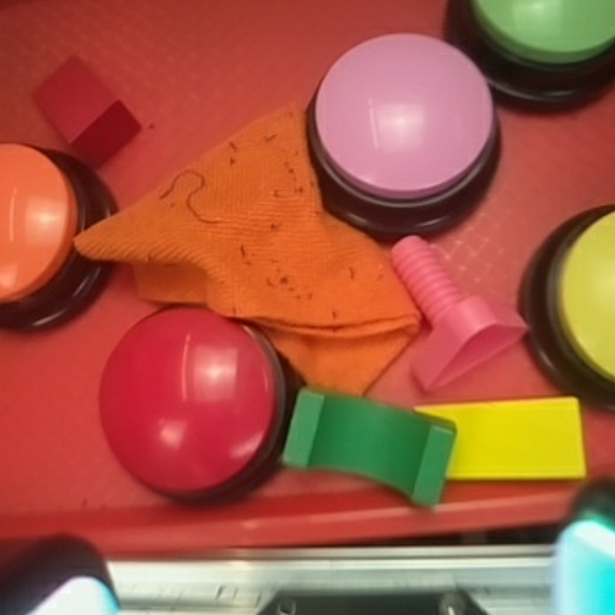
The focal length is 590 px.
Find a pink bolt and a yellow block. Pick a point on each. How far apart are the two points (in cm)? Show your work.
Pink bolt: pixel (468, 334), depth ≈ 20.8 cm
Yellow block: pixel (507, 440), depth ≈ 22.8 cm
Offset across the image ≈ 4.5 cm
Depth offset = 22.8 − 20.8 = 2.0 cm
Straight-line distance = √(offset across the image² + depth offset²) = √(4.5² + 2.0²) = 4.9 cm
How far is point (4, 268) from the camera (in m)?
0.236
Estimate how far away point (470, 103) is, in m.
0.230
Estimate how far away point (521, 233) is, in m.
0.255
